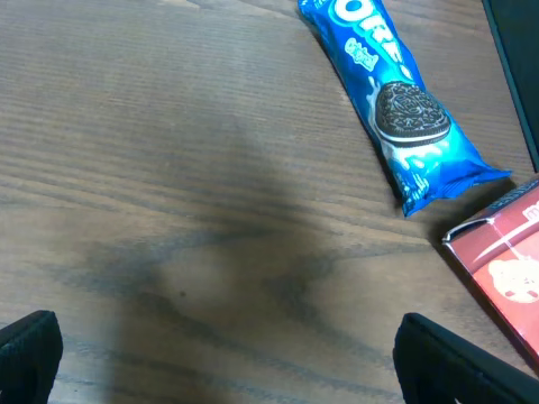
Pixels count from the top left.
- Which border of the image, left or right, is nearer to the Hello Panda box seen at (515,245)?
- right
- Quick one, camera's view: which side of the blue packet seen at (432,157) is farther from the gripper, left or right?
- right
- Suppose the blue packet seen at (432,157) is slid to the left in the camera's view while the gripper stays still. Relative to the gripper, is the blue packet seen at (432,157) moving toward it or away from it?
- toward it
